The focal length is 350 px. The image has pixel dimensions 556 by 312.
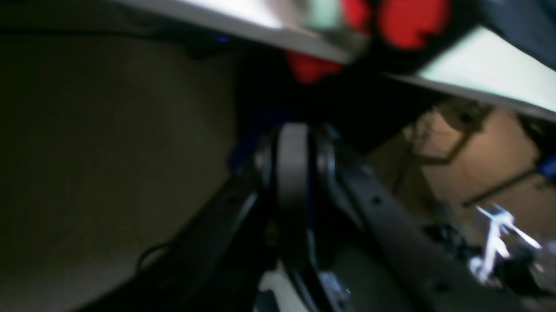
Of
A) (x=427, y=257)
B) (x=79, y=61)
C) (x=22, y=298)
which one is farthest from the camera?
(x=79, y=61)

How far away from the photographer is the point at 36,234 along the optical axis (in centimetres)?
69.8

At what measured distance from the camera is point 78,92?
888mm

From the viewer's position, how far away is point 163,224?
33.20 inches

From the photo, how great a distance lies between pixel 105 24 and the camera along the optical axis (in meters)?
1.041

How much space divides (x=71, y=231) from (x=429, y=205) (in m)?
1.212

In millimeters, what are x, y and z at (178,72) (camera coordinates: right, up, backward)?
(-297, 255, -1106)

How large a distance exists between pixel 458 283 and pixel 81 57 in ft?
3.491

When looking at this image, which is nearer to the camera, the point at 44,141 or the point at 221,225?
the point at 221,225

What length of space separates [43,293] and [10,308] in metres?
0.050

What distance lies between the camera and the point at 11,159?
29.10 inches

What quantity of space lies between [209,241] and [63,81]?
3.183ft

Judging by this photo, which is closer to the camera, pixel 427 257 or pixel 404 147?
pixel 427 257

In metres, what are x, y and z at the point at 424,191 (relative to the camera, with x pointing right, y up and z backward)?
(0.605, -0.148, -1.402)

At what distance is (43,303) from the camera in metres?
0.651

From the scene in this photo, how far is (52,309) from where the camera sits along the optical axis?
654 mm

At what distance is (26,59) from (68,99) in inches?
4.88

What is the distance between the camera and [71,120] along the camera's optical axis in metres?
0.846

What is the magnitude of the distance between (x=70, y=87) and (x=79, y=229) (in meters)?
0.358

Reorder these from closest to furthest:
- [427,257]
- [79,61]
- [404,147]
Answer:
1. [427,257]
2. [79,61]
3. [404,147]

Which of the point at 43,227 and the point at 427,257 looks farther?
the point at 43,227

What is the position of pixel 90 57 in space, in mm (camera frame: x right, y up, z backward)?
(-480, 255, -958)

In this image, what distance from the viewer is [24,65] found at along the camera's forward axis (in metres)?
0.851
